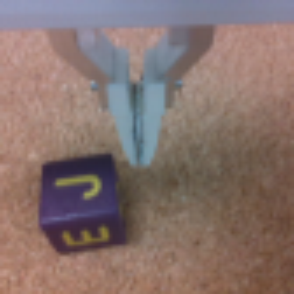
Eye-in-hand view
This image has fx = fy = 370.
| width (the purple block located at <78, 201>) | 3.4 cm |
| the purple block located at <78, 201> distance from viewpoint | 16.3 cm |
